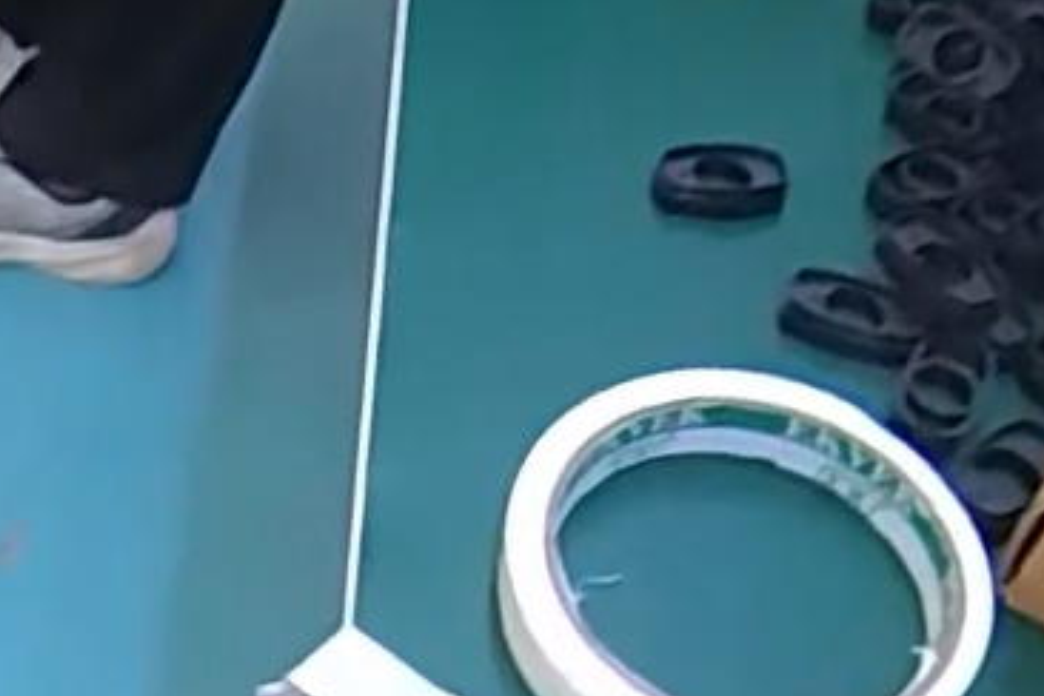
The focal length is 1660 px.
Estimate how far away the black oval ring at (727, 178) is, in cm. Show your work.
Edge pixels: (649, 183), (789, 183)
True size ≈ 3.4 cm
Size in pixels = 789 - 649 = 140 px
Distance = focal length * true size / size in pixels = 1660 * 3.4 / 140 = 40.3 cm
